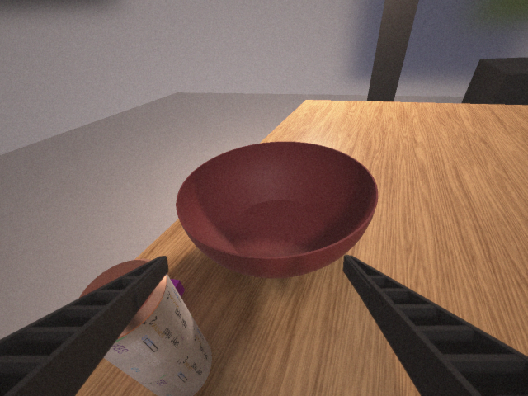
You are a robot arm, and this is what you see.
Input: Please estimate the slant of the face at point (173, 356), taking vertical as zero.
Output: roughly 0°
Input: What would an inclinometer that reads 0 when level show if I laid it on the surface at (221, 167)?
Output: roughly 80°
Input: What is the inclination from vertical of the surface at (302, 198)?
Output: roughly 51°
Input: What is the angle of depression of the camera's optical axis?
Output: roughly 37°
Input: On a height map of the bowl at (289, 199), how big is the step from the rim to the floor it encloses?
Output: roughly 87 mm
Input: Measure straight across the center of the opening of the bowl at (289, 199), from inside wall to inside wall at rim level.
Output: roughly 240 mm
